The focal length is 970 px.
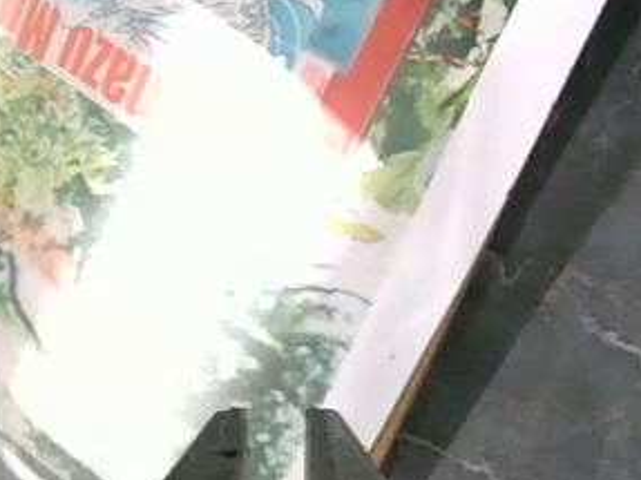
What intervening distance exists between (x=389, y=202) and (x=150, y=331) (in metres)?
0.066

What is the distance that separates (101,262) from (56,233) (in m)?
0.016

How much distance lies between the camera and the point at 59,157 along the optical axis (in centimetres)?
23.1

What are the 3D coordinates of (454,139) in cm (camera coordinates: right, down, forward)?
(2.4, -1.8, 17.9)

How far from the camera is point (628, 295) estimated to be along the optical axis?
0.188m

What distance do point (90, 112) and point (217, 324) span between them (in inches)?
2.38

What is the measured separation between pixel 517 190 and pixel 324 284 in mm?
44

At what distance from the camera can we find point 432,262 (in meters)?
0.182

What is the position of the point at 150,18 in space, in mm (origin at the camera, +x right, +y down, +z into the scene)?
(-38, -49, 218)

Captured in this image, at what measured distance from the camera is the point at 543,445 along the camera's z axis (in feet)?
0.627

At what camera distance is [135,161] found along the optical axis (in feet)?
0.717

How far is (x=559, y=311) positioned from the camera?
194 millimetres

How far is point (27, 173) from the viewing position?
9.31 inches

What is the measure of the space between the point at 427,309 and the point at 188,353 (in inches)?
2.27

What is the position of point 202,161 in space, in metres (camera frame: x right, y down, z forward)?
(-0.026, -0.016, 0.209)

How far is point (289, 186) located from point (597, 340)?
6.8cm

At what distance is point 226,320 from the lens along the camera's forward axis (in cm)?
20.5

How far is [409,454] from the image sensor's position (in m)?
0.202
